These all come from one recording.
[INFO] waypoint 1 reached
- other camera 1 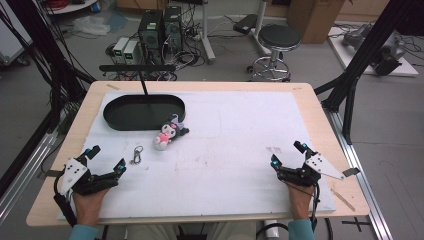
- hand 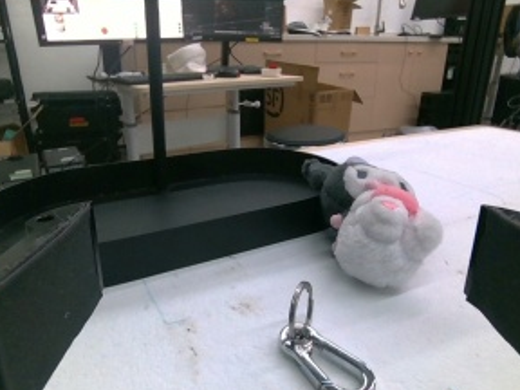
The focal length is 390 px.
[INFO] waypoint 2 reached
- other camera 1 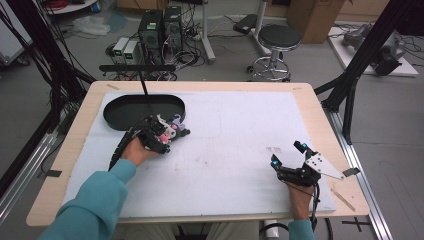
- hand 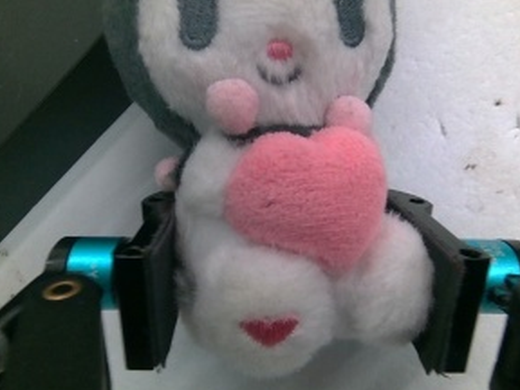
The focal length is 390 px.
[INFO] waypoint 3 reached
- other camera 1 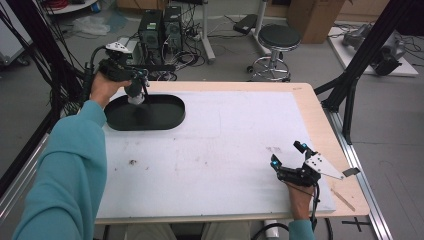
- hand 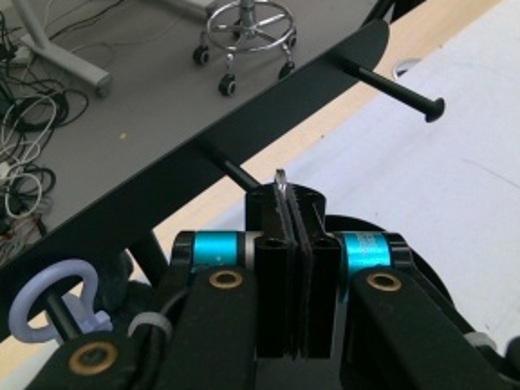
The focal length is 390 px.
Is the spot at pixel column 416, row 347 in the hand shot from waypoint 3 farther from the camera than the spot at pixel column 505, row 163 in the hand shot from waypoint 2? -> no
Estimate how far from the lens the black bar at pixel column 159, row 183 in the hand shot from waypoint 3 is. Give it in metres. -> 0.12 m
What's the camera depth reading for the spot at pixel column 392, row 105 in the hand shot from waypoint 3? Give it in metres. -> 0.41 m
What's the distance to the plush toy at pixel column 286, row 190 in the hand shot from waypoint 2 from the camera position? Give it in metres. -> 0.05 m
